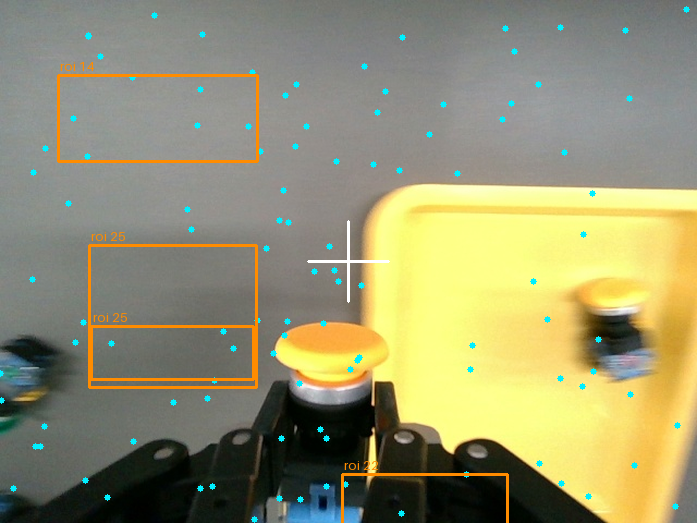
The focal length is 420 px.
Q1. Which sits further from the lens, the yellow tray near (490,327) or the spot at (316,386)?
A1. the yellow tray near (490,327)

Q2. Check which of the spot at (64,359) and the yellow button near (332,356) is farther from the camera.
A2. the spot at (64,359)

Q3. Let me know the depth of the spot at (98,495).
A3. about 9.3 centimetres

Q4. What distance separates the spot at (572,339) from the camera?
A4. about 35.5 centimetres

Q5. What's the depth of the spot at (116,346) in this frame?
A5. about 36.5 centimetres

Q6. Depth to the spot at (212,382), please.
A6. about 37.3 centimetres

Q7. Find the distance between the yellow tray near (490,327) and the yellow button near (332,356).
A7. about 24.8 centimetres

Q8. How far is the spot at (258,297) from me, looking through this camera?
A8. about 35.1 centimetres

